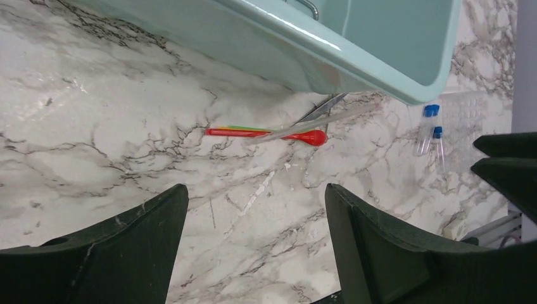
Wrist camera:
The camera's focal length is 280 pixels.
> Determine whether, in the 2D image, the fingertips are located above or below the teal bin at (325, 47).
below
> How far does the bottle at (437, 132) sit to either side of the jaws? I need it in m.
0.280 metres right
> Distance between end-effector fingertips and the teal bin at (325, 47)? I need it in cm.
8.3 centimetres
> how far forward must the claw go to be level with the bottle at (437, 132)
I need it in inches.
9.0 inches
